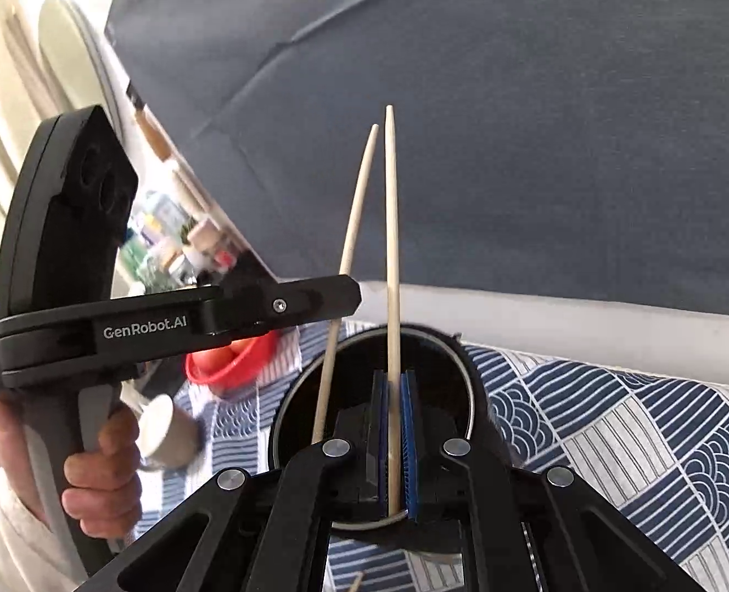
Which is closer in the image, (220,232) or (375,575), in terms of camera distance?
(375,575)

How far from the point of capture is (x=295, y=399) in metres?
0.167

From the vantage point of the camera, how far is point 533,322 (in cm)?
30.6

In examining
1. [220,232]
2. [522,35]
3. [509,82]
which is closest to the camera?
[522,35]

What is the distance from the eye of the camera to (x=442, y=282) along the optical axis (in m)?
0.381

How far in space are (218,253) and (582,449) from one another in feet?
2.056

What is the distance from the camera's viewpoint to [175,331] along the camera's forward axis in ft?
0.275

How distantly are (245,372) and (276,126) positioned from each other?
0.309 m

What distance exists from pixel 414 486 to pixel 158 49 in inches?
20.80

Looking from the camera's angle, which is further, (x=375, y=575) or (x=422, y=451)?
(x=375, y=575)

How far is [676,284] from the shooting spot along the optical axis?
19.3 cm

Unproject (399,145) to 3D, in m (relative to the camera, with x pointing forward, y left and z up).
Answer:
(0.262, -0.028, 0.126)

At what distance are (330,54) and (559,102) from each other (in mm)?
175

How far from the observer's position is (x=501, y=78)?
0.170 meters

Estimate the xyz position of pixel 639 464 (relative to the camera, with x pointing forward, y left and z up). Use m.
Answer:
(0.161, -0.199, -0.125)

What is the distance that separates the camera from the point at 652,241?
18.5 cm

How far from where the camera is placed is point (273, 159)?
1.199ft

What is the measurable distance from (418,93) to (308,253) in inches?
12.81

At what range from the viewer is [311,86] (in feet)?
0.837

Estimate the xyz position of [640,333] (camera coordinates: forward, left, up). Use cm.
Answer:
(23.0, -24.9, -3.5)

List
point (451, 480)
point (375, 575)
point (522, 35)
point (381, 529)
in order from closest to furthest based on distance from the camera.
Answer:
point (451, 480), point (381, 529), point (522, 35), point (375, 575)

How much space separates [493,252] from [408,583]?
0.300 m

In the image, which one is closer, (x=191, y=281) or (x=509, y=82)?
(x=509, y=82)
